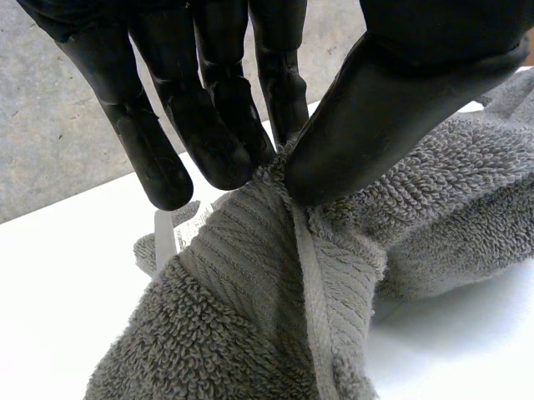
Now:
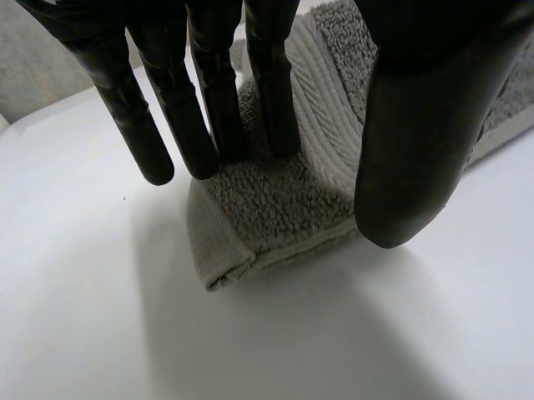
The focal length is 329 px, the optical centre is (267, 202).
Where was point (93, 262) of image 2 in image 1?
out of view
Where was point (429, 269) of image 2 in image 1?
out of view
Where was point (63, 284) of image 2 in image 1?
out of view
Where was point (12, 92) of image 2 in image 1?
out of view
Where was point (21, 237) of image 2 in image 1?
out of view
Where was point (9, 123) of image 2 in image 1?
out of view
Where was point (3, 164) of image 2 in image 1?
out of view
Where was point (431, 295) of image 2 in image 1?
out of view
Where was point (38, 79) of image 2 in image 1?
out of view
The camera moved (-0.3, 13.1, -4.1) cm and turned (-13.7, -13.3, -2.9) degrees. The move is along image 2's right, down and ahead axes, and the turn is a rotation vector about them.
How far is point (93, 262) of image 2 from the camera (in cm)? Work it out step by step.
Same point in image 1: out of view, so can't triangulate
Depth by eye ≈ 20.9 cm
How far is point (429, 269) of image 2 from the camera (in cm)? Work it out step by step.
Same point in image 1: out of view, so can't triangulate
Depth by eye ≈ 15.4 cm
